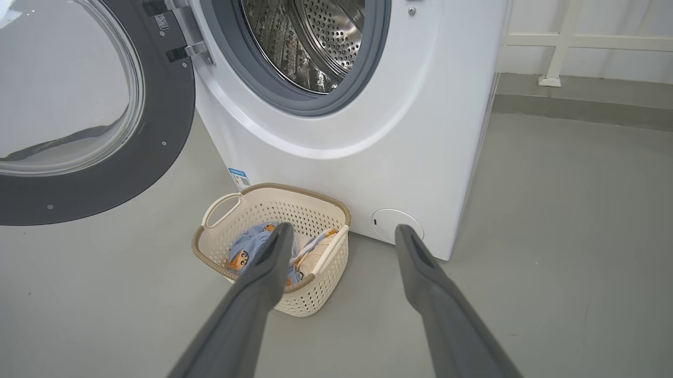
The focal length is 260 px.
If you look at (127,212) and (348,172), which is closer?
(348,172)

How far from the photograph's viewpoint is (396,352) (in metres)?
0.423

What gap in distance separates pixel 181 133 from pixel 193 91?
0.084 m

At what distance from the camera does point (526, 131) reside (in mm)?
855

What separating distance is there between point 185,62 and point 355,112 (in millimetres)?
323

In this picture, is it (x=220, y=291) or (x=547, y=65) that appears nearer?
(x=220, y=291)

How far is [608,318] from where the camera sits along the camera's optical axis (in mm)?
402

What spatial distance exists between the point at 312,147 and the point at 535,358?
1.668ft

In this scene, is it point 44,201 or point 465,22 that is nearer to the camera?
point 465,22

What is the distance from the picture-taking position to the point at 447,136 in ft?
1.134

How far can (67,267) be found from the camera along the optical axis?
69.1cm

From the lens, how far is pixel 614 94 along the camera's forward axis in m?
0.828

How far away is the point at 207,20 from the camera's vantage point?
1.452ft

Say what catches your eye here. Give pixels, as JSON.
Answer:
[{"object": "steel drum", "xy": [315, 47]}]

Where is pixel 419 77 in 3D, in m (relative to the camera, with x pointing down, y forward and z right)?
(-0.139, 0.331, 0.110)

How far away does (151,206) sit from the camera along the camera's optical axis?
2.781 ft

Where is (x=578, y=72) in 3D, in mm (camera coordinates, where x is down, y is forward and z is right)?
(-433, 940, 927)

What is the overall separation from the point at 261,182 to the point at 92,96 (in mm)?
362
